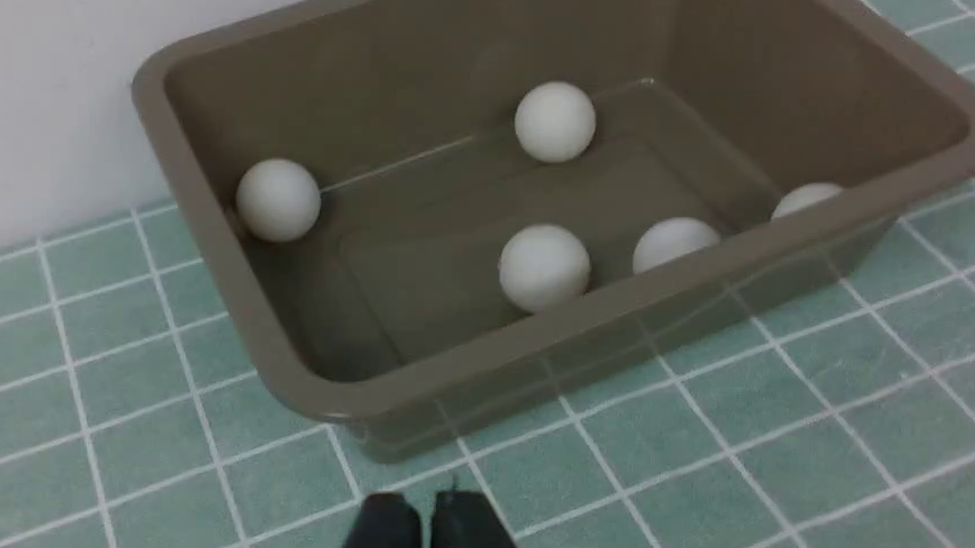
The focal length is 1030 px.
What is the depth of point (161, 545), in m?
0.39
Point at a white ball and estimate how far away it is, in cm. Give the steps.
Pixel: (557, 112)
Edges: (515, 122), (595, 122)
Apparent span = 595 - 515 = 80 px
Actual span ~ 3.8 cm
Distance = focal length * actual span / apparent span = 1030 * 3.8 / 80 = 48.9 cm
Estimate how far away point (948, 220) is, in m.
0.48
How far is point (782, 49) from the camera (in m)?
0.48
